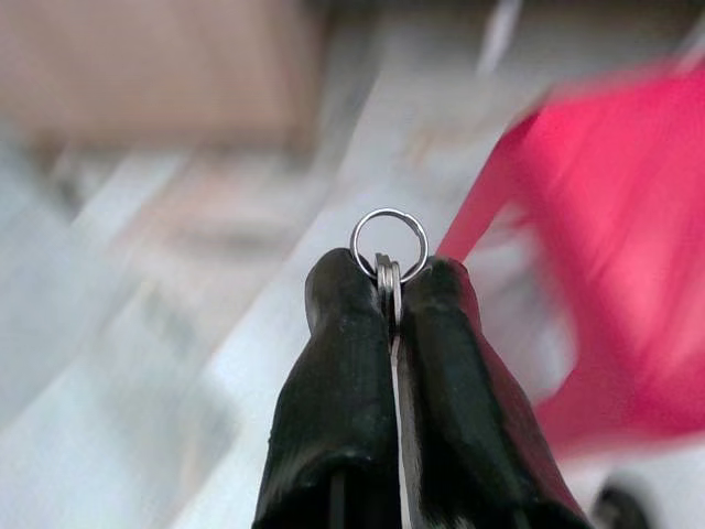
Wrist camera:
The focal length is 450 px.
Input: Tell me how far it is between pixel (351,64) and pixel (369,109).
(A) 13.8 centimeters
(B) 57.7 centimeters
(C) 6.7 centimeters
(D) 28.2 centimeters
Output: (A) 13.8 centimeters
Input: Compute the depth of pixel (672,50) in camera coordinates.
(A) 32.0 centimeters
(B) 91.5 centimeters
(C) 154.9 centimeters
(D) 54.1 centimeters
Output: (B) 91.5 centimeters
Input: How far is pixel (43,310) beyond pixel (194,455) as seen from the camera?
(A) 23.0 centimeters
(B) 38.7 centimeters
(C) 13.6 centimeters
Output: (C) 13.6 centimeters
